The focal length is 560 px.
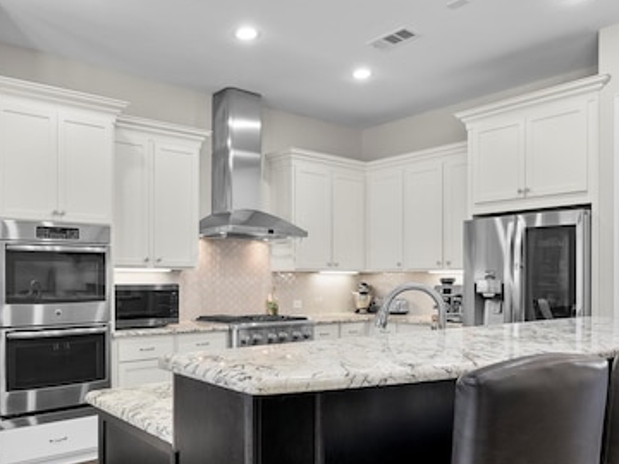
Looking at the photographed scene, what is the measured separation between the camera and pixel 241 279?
5445 millimetres

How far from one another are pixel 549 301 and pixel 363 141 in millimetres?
3167

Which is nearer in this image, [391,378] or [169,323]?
[391,378]

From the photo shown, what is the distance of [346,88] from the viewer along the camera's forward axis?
5.32m

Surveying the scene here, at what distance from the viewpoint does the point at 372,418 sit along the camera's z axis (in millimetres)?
1485

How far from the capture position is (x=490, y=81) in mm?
5265

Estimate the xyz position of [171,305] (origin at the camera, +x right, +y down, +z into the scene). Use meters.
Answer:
(-1.21, 0.64, 4.69)

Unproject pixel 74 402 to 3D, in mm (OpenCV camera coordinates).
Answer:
(-1631, 1188, 3628)

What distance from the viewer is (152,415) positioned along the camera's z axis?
4.87 ft

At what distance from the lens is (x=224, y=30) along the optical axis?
4.00 meters

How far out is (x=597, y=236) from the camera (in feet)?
13.7

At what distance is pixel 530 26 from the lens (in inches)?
164

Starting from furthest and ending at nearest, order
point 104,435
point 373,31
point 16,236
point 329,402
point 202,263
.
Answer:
point 202,263 → point 373,31 → point 16,236 → point 104,435 → point 329,402

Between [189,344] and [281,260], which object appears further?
[281,260]

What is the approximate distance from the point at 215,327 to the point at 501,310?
221cm

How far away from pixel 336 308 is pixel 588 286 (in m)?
2.77

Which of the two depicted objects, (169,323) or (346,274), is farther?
(346,274)

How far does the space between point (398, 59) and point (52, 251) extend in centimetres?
304

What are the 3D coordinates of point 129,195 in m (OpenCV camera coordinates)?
(-1.44, -0.29, 4.34)

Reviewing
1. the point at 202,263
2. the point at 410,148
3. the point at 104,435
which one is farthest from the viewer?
the point at 410,148

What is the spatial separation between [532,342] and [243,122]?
3982 mm

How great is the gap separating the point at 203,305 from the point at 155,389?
3297mm

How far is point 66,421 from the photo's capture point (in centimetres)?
358
